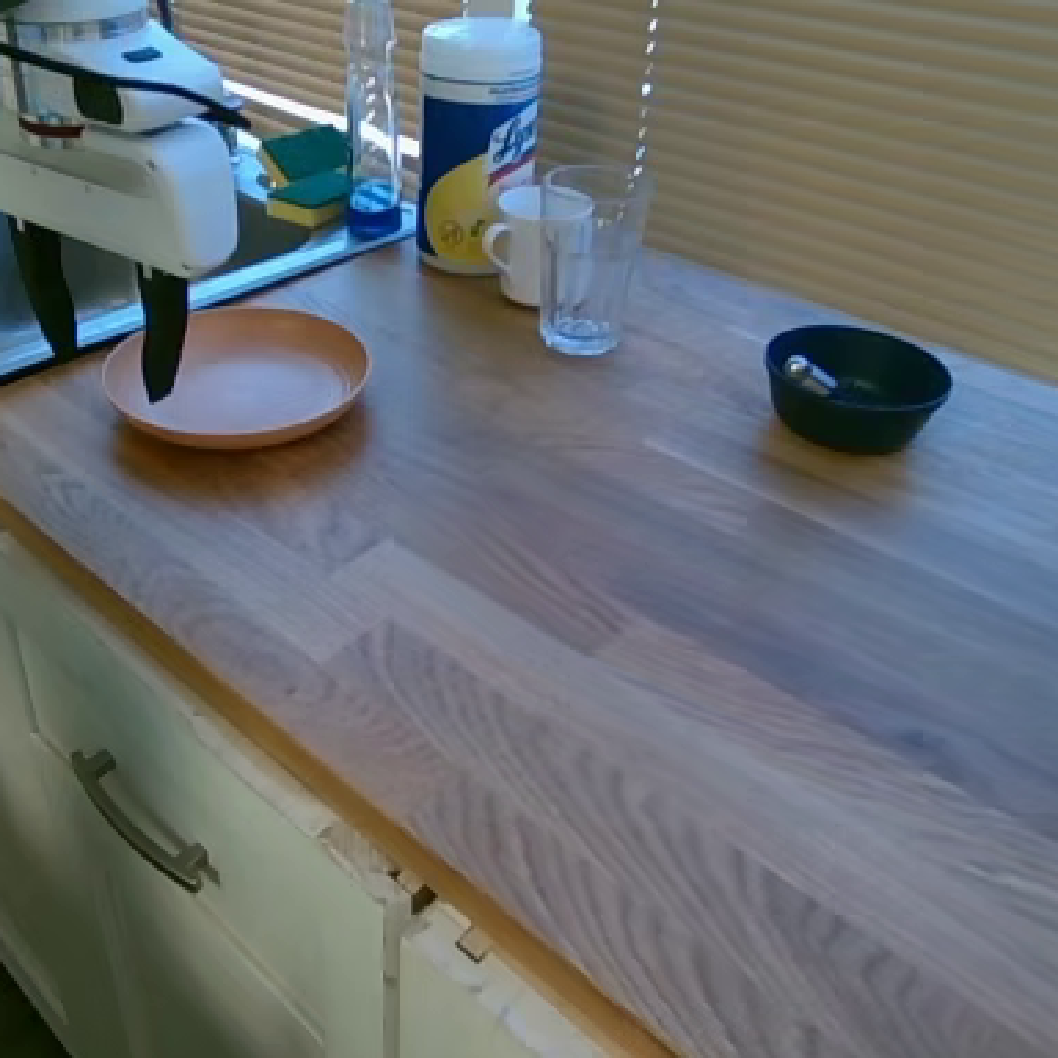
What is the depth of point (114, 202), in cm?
57.9
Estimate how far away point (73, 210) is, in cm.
60.3
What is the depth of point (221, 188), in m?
0.563
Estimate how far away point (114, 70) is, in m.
0.529
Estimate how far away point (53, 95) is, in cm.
54.0
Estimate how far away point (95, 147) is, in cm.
56.6
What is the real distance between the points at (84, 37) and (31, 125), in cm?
6.4
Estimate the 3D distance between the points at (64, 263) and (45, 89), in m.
0.150
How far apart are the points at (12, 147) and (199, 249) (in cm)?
14.5
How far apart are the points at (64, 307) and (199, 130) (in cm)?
18.4
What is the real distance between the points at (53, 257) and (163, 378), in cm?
10.4
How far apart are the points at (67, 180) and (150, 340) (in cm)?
9.8
